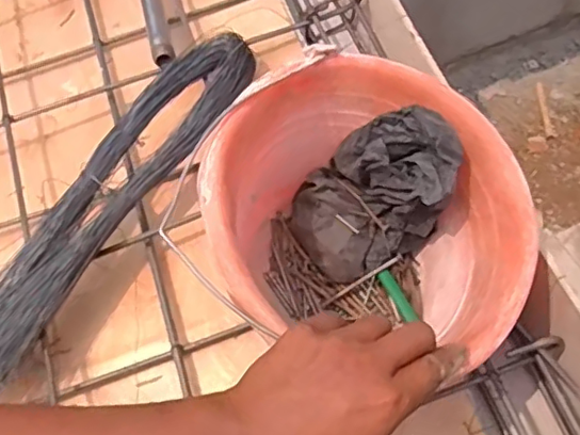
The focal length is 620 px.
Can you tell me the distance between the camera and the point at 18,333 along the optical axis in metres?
0.559

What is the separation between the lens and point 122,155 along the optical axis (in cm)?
64.0

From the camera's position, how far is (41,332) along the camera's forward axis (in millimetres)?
574

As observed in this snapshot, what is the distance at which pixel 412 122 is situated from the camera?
1.562ft

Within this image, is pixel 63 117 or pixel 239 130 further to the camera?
pixel 63 117

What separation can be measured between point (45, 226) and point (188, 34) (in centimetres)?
30.2

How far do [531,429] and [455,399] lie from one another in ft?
0.323

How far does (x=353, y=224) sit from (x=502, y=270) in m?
0.142

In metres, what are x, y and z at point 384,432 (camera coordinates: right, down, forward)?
(0.049, 0.112, 0.320)

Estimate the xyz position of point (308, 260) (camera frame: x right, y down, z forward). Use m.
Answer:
(0.017, 0.038, 0.552)

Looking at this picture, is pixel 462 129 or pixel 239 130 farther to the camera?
pixel 462 129

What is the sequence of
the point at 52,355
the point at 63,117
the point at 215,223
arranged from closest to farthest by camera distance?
the point at 215,223 < the point at 52,355 < the point at 63,117

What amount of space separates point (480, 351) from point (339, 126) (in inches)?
8.88

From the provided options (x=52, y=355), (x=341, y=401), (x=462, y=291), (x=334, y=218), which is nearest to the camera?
(x=341, y=401)

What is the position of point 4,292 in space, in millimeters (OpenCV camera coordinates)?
(-256, 68, 571)

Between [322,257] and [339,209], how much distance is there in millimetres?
45

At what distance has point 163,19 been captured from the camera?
0.756 metres

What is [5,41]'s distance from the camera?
2.727 ft

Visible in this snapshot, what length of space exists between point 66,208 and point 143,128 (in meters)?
0.114

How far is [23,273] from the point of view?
1.895ft

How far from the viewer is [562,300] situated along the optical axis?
476 millimetres

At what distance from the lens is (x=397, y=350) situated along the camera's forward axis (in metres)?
0.341

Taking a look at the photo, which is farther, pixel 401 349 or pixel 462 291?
pixel 462 291
